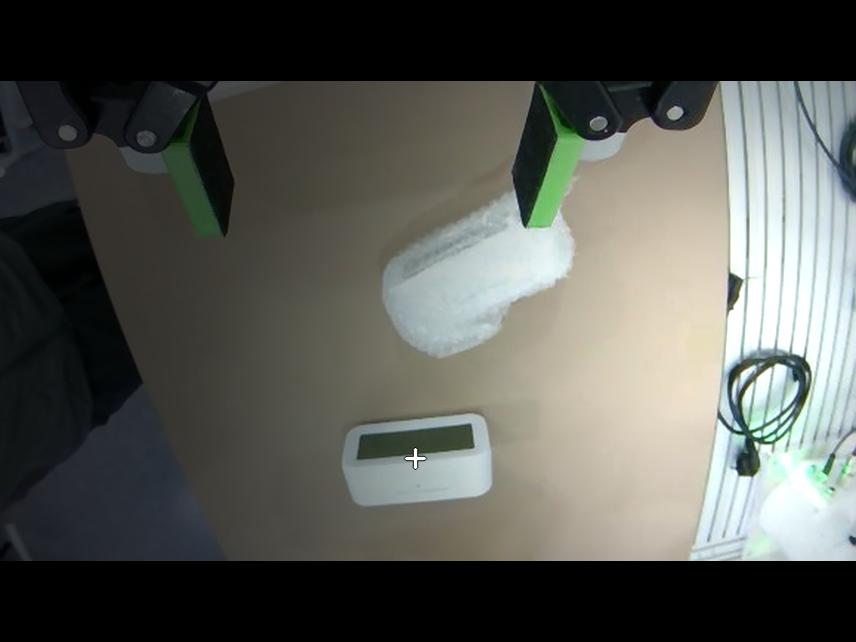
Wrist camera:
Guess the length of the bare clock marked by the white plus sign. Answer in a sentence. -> Taking its longest dimension, the bare clock marked by the white plus sign measures about 5.3 inches.
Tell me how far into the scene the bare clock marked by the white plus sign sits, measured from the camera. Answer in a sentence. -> From where the picture was taken, the bare clock marked by the white plus sign is about 18.6 inches away.
